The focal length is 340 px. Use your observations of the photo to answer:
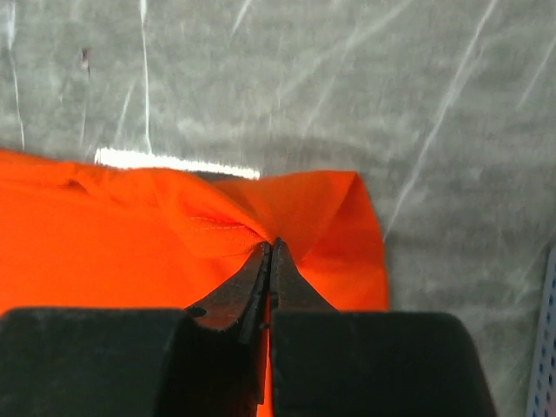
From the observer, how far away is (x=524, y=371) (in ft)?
0.741

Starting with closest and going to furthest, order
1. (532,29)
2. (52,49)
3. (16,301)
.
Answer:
(532,29)
(52,49)
(16,301)

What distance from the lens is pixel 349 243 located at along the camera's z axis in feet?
0.726

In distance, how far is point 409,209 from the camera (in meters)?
0.225

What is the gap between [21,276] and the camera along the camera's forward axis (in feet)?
0.841

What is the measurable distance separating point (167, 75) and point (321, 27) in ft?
0.357

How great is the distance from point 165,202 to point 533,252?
0.785ft

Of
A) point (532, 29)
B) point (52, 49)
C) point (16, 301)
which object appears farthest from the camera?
point (16, 301)

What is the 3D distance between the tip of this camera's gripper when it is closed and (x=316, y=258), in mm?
76

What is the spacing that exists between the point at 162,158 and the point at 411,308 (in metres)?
0.200

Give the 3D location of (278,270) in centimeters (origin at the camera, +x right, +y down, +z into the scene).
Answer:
(-0.2, 2.0, 10.6)

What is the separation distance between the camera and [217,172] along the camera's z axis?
23.5cm

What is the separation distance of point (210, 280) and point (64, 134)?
5.84 inches

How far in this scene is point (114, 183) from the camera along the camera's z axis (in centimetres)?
23.4

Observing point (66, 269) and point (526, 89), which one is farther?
point (66, 269)

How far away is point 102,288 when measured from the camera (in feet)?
0.828

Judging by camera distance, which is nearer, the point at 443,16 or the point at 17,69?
the point at 443,16

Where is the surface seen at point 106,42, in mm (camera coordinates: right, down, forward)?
(-124, -115, 235)

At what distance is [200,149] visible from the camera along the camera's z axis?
23.5 centimetres

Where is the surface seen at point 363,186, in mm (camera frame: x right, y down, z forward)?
(52, -13, 225)

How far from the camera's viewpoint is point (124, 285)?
0.822 feet

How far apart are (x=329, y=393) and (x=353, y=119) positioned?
21.2 cm

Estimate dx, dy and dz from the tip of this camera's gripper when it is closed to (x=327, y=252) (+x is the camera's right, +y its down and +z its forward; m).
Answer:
(0.033, 0.011, 0.071)

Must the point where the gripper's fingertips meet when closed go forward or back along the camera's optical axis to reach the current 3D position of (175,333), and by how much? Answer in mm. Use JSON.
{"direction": "back", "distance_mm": 116}

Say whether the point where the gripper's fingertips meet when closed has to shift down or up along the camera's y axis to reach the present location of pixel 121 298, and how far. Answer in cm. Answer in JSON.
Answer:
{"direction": "down", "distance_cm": 5.0}

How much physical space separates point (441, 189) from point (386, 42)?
102mm
